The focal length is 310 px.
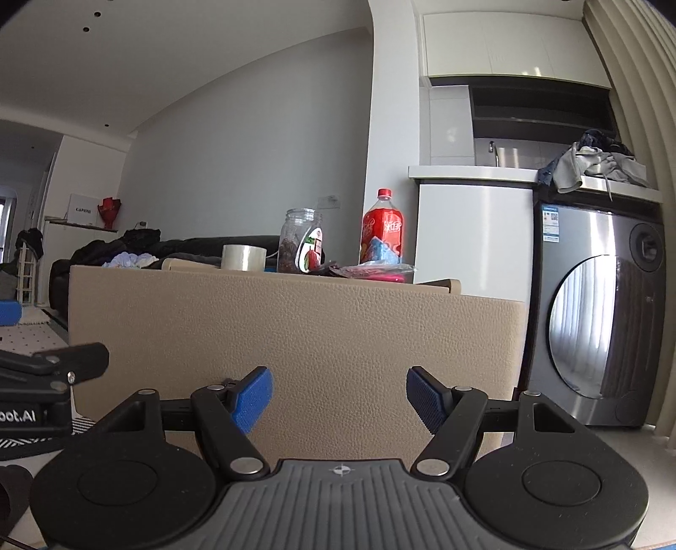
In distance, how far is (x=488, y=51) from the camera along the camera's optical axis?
1.194 metres

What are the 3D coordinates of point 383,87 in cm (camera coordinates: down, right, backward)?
(-109.1, 22.8, -133.7)

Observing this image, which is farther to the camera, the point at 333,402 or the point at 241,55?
the point at 241,55

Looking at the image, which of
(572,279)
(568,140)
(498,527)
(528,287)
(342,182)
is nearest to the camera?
(498,527)

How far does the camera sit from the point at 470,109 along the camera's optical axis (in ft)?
4.532

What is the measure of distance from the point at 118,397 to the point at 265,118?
257.6 cm

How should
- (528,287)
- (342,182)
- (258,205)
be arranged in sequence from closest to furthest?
(528,287), (342,182), (258,205)

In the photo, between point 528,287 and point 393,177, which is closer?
point 528,287

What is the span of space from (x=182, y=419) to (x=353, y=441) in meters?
0.156

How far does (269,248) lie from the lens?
1783mm

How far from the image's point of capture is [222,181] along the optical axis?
7.915ft

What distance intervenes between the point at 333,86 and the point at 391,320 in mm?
2368

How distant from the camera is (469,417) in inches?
2.97

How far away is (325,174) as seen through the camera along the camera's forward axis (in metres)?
2.000

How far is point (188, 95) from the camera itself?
2730 millimetres

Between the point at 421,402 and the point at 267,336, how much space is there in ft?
0.426

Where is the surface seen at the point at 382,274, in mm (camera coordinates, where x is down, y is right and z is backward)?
(-40, 66, -473)

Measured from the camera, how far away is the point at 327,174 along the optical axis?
199.6 centimetres

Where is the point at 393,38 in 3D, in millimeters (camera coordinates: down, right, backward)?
(-1469, 309, -1293)

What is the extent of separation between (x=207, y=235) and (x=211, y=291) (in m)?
2.545

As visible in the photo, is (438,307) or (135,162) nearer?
(438,307)

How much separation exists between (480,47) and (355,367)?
1951mm

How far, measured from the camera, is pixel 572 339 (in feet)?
2.816
